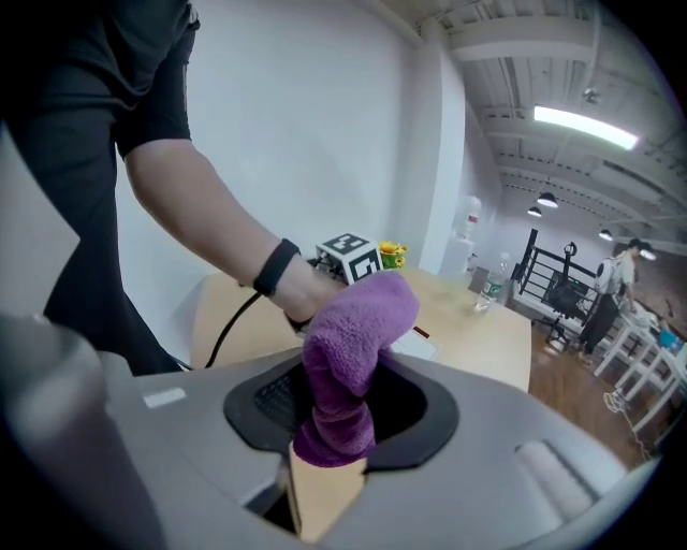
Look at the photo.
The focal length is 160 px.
Looking at this photo, is pixel <322, 408> or pixel <257, 309> farther from where the picture was taken? -> Pixel <257, 309>
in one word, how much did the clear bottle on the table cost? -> unknown
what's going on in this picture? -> a person in dark clothes is reaching over a light wooden table in a bright room, with a fuzzy purple cloth right in front of the camera and another person in the background.
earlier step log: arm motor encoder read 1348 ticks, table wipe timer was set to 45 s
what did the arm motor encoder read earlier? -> 1348 ticks
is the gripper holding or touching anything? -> it looks like a purple cloth is at the gripper, with a person's hand right behind it.
quick q: the cloth at <350, 344> under 5 centimetres from the cam? Write 1 for yes and 0 for no. -> 0
